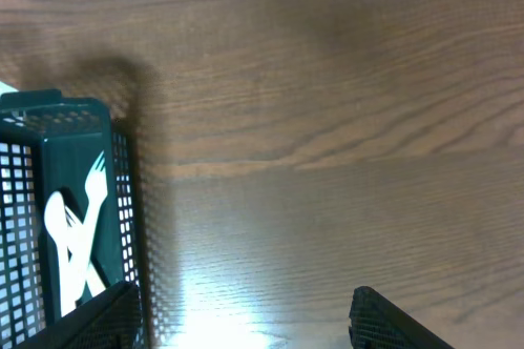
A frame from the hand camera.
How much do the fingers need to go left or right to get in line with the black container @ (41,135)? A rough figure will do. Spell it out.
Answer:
Left: twenty-one centimetres
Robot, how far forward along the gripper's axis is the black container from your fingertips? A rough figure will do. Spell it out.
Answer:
Twenty-seven centimetres
